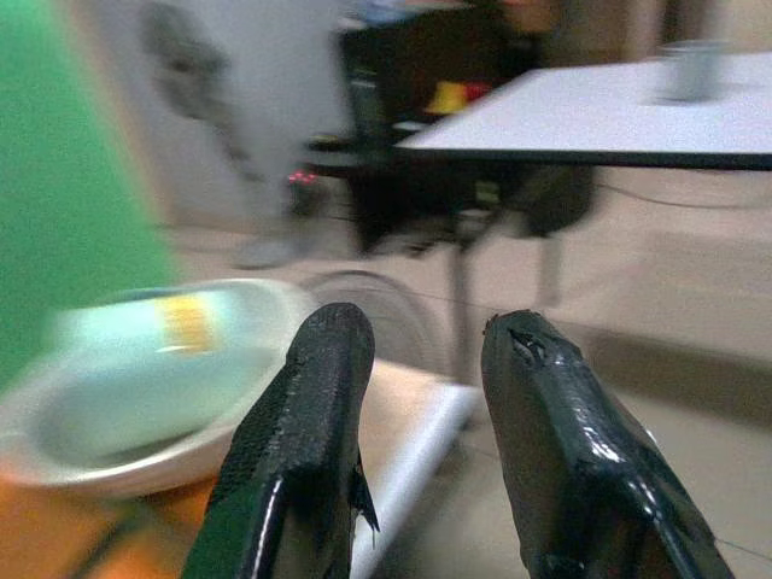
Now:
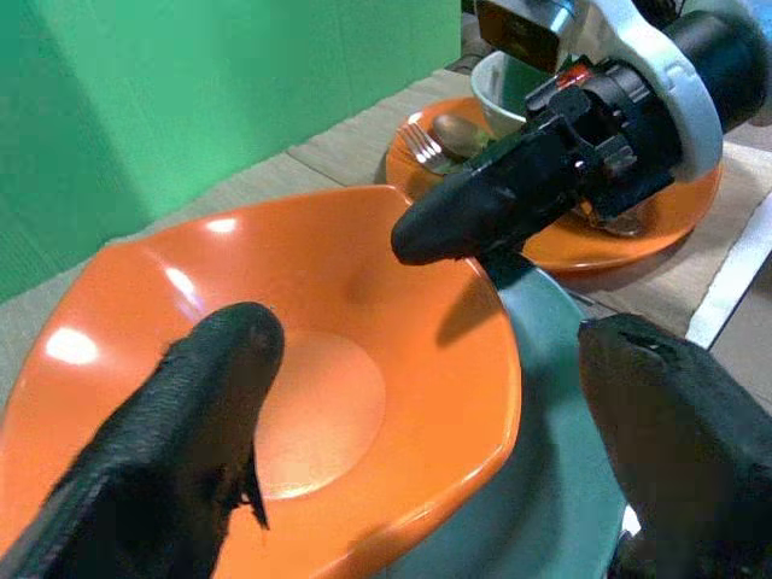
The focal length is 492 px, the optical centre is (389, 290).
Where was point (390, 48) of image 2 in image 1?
[48, 310]
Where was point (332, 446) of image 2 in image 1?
out of view
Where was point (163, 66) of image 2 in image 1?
out of view
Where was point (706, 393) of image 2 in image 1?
on the gripper
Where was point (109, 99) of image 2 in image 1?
out of view
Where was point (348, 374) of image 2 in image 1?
out of view
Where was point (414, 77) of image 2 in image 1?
hidden
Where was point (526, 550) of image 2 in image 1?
out of view
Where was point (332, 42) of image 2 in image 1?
out of view
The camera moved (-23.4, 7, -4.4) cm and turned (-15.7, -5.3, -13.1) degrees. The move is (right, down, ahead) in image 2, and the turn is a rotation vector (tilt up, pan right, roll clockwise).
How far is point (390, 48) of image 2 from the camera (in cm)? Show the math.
Same point in image 1: (48, 310)
Lens distortion: small
With the camera's turn undone = (48, 310) rotated by (15.7, 5.3, 13.1) degrees = (117, 104)
Parallax in x = 117 − 390 = -273 px
Pixels from centre = 117 − 389 = -272 px
Depth = (focal length × move right − pixels from centre × move ahead) / parallax = (492 × (-23.4) − (-272) × (-4.4)) / (-273) = (-11512.8 − 1196.8) / (-273) = -12709.6 / (-273) = 46.6 cm
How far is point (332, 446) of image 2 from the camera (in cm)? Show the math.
Same point in image 1: out of view, so can't triangulate
Estimated depth ≈ 21.9 cm
